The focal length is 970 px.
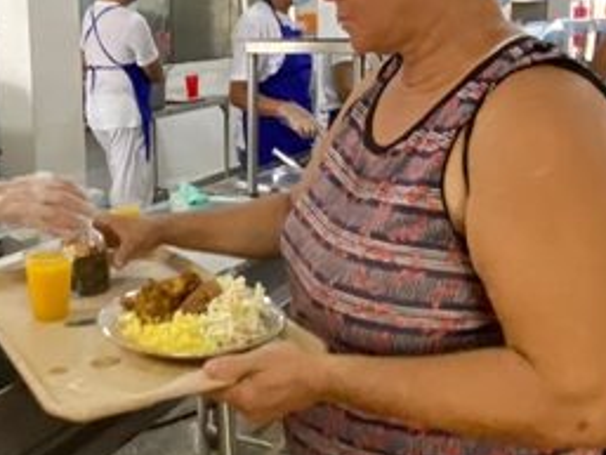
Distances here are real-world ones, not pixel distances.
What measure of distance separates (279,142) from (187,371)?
117 inches

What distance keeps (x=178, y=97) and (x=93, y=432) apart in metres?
5.17

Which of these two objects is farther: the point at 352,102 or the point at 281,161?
the point at 281,161

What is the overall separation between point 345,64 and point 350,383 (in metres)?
2.90

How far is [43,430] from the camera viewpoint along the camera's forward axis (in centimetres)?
113

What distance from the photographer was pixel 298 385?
0.95 m

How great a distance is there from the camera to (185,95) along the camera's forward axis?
5.99 metres

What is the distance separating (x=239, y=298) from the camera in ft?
3.91

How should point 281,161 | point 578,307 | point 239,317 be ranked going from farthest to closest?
1. point 281,161
2. point 239,317
3. point 578,307

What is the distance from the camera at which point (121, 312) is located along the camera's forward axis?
4.03 ft

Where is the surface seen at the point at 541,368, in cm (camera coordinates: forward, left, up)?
(92, -21, -13)

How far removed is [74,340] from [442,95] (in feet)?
1.74

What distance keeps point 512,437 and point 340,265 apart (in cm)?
26

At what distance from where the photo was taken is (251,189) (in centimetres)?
263

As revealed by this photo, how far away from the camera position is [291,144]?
13.1 ft

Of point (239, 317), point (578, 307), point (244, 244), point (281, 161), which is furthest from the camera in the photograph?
point (281, 161)

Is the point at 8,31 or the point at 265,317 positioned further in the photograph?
the point at 8,31

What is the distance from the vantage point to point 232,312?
1.16 metres

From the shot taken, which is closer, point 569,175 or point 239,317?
point 569,175

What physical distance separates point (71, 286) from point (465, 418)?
66 cm

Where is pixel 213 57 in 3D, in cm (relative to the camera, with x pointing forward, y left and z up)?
(708, 66, 121)

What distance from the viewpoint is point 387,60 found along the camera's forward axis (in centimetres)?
123

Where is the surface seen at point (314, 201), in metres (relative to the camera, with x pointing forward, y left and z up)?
(1.18, -0.01, 0.03)
